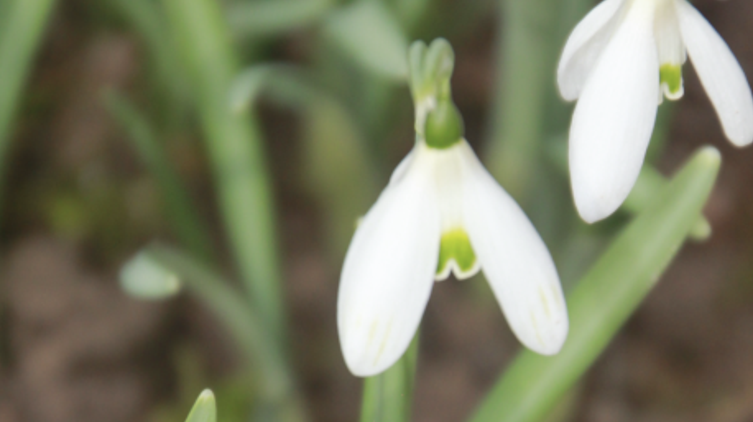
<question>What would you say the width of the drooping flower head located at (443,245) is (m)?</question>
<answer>approx. 0.019 m</answer>
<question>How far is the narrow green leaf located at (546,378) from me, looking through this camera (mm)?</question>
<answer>approx. 238 mm</answer>
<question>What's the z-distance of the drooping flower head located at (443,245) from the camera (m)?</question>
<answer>approx. 0.199 m</answer>
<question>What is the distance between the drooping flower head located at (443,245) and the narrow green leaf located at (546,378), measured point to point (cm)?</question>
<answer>approx. 4.2 cm</answer>
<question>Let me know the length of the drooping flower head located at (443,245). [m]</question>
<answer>approx. 0.029 m</answer>
